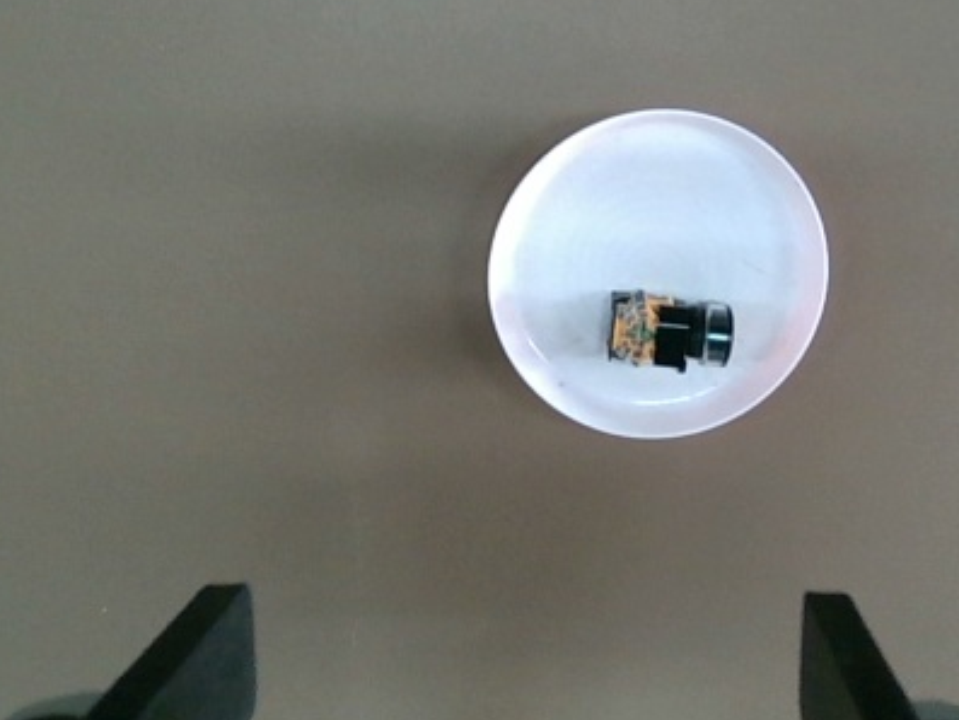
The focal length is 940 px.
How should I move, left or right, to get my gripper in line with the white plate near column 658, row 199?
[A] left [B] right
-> B
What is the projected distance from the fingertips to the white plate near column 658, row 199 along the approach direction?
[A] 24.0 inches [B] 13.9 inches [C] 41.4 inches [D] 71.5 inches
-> B
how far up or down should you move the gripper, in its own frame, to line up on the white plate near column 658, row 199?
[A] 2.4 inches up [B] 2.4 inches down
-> A
